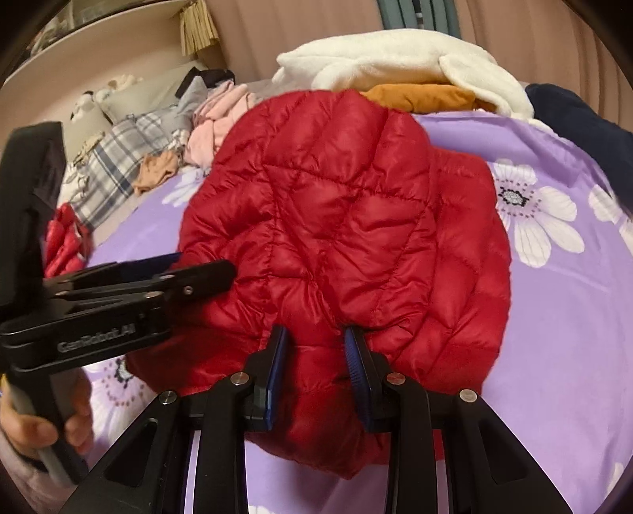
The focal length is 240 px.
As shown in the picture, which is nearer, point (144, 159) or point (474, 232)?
point (474, 232)

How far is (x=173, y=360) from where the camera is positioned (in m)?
0.115

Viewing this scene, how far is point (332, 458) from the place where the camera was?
3.43 inches

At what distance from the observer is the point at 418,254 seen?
0.119m

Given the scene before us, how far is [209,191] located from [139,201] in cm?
51.2

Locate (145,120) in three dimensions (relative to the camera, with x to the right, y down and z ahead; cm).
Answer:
(-69.3, -60.7, 65.1)

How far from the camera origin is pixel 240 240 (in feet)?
0.471

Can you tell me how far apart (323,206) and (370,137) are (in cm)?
4.8

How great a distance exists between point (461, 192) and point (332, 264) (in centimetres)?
10.4

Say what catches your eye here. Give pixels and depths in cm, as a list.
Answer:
- jacket (335, 216): 12.2 cm

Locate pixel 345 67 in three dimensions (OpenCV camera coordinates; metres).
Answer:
(0.048, -0.357, 0.314)

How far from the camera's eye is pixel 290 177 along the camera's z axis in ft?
0.428

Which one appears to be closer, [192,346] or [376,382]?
[376,382]

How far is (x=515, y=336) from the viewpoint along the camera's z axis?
0.129 meters

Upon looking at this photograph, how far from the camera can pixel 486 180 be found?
0.137 m

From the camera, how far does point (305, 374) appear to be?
11.2 cm

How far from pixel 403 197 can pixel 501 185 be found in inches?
9.78

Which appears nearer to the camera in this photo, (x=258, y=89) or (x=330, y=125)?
(x=330, y=125)
